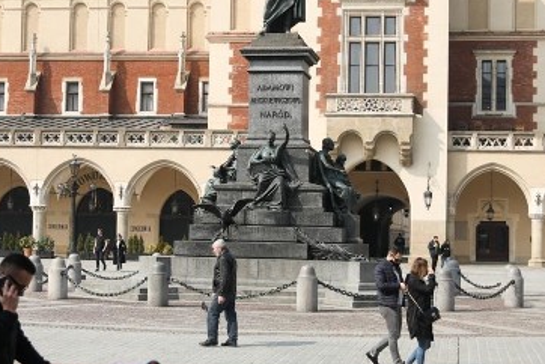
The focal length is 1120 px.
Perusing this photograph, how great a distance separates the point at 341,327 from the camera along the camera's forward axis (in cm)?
1844

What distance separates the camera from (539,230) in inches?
1796

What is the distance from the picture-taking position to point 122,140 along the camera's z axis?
4804cm

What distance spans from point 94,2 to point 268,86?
112 feet

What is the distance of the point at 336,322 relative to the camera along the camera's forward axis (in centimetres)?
1914

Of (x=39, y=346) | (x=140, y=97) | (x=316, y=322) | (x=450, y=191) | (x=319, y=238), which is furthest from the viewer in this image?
(x=140, y=97)

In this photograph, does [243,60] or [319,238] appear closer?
[319,238]

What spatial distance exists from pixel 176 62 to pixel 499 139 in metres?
17.2

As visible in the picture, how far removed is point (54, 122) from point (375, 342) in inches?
1592

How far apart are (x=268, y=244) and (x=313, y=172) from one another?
6.92 feet

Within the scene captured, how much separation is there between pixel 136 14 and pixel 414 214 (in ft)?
63.2

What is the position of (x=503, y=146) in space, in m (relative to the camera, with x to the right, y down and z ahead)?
(9.45, -1.45, 45.95)

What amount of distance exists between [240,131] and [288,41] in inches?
951

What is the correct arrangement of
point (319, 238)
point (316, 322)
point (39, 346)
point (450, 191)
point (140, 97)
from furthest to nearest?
1. point (140, 97)
2. point (450, 191)
3. point (319, 238)
4. point (316, 322)
5. point (39, 346)

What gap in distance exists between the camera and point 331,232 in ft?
76.1

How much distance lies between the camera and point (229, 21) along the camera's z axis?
5166 centimetres

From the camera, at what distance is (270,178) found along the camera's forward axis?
23366 mm

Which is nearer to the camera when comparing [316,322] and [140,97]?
[316,322]

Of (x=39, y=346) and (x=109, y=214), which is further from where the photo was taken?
(x=109, y=214)

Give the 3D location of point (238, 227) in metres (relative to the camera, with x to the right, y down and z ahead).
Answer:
(-0.70, 0.95, 23.24)

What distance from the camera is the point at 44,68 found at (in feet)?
185

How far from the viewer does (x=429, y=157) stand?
150 feet

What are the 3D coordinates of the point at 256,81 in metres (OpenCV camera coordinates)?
(-0.35, -2.21, 24.65)
